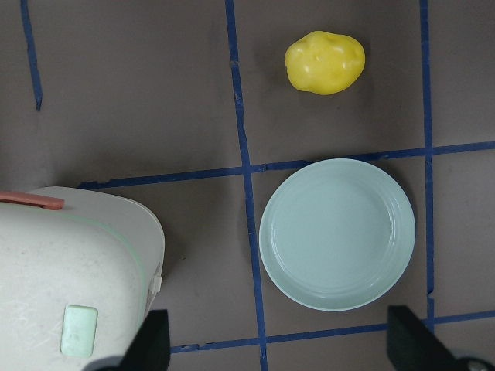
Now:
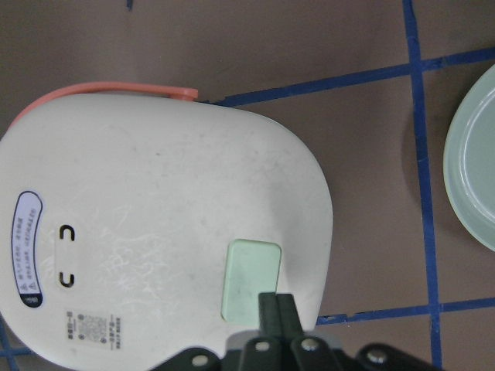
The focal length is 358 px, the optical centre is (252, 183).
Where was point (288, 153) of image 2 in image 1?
[104, 254]
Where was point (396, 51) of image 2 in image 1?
[233, 157]
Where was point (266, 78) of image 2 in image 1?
[141, 169]
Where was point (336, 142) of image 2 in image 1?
[191, 217]
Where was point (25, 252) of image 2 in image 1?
out of view
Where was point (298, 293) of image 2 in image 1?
[109, 337]
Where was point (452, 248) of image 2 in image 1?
[273, 296]
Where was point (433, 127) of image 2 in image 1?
[259, 210]
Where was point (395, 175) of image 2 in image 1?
[233, 243]
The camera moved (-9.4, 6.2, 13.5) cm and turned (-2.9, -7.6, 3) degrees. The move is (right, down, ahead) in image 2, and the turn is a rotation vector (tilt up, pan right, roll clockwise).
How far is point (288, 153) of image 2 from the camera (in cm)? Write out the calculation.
Same point in image 1: (104, 254)
Lens distortion: small
Without the rotation = (104, 254) rotated by (2.9, 7.6, -3) degrees = (161, 239)
Parallax in x = 161 − 288 = -127 px
Pixels from centre = 161 − 252 = -91 px
Depth = (focal length × move right − pixels from centre × move ahead) ÷ parallax = (358 × (-9.4) − (-91) × 13.5) ÷ (-127) = (-3365.2 − (-1228.5)) ÷ (-127) = -2136.7 ÷ (-127) = 16.8 cm
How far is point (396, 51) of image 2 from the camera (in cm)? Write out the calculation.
Same point in image 1: (233, 157)
Lens distortion: small
Without the rotation = (233, 157) rotated by (2.9, 7.6, -3) degrees = (279, 138)
Parallax in x = 279 − 396 = -117 px
Pixels from centre = 279 − 252 = 27 px
Depth = (focal length × move right − pixels from centre × move ahead) ÷ parallax = (358 × (-9.4) − 27 × 13.5) ÷ (-117) = (-3365.2 − 364.5) ÷ (-117) = -3729.7 ÷ (-117) = 31.9 cm
